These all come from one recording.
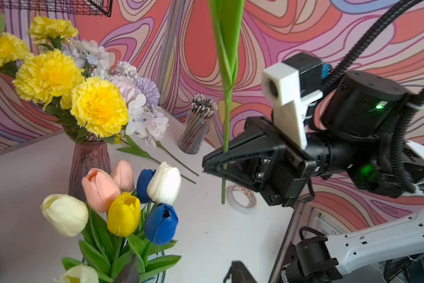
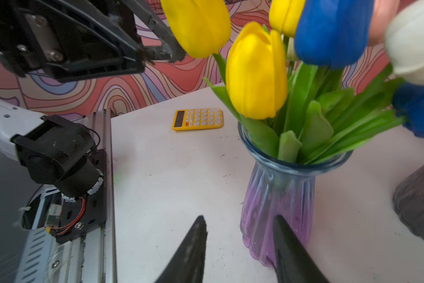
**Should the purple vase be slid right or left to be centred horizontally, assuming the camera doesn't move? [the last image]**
Left.

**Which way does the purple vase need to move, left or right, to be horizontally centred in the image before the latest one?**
Right.

